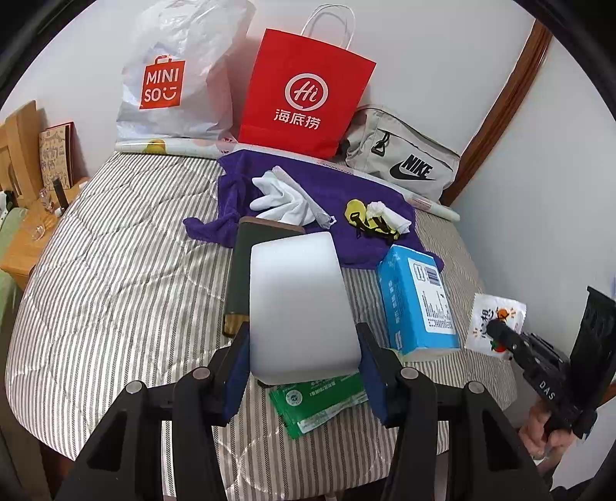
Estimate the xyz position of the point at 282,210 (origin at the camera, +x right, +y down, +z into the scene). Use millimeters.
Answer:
(-29, -77, 316)

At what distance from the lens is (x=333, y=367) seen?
95 mm

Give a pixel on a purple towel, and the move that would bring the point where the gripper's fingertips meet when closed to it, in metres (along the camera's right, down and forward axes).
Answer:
(327, 185), offset (0.047, -0.194, 0.311)

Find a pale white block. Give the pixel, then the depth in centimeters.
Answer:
[300,305], 11.0 centimeters

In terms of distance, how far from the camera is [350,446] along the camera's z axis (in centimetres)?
19.8

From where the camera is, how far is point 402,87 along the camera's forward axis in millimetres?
454

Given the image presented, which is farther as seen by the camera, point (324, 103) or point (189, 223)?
point (324, 103)

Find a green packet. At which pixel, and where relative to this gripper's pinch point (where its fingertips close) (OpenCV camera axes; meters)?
(320, 405), offset (0.016, 0.105, 0.080)

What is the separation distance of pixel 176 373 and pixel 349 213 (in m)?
0.357

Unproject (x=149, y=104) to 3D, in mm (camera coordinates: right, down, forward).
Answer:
(-276, -291, 280)

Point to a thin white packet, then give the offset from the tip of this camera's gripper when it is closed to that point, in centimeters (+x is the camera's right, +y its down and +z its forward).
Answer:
[480,326], offset (18.3, 2.7, 5.9)

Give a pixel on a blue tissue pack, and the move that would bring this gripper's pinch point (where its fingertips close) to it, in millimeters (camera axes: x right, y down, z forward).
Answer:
[416, 301], offset (141, 8, 141)

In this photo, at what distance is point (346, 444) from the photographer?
7.81 inches

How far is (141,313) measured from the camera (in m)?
0.209

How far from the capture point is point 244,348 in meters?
0.096

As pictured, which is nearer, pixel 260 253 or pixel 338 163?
pixel 260 253

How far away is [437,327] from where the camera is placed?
255 millimetres

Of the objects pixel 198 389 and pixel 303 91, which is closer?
pixel 198 389

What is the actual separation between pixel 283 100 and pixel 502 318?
0.499 meters

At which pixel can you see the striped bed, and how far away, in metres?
(116, 270), 0.223 metres

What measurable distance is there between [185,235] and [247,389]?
210 mm

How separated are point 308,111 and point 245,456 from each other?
1.829ft

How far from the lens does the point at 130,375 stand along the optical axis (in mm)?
169
